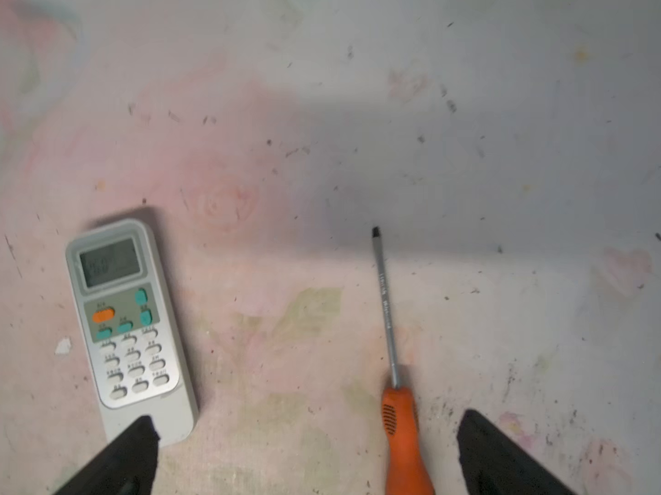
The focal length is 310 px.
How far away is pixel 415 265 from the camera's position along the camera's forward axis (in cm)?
22.2

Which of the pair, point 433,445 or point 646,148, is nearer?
point 433,445

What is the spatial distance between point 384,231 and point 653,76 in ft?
0.741

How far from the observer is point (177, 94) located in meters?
0.215

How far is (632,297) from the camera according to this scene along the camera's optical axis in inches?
9.27

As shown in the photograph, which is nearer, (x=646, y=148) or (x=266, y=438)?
(x=266, y=438)

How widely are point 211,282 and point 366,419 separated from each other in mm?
136

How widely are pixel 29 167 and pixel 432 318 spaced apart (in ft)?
0.978

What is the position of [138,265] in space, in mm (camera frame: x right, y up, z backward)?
(-125, -11, -190)

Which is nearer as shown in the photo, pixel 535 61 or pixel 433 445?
pixel 433 445

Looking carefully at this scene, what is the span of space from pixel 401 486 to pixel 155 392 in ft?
0.529

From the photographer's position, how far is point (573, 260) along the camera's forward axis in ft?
0.765

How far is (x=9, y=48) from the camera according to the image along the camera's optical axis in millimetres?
205

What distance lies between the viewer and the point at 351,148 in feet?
0.734

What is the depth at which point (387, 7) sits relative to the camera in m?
0.235

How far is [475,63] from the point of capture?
0.238 m

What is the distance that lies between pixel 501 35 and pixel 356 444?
29.1cm

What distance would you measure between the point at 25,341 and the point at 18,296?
1.13 inches

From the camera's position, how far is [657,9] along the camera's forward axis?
0.836ft

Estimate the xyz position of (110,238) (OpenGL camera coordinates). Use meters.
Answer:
(-0.145, 0.006, -0.191)

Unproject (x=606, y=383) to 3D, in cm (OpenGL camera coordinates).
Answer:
(18.8, -8.7, -22.9)
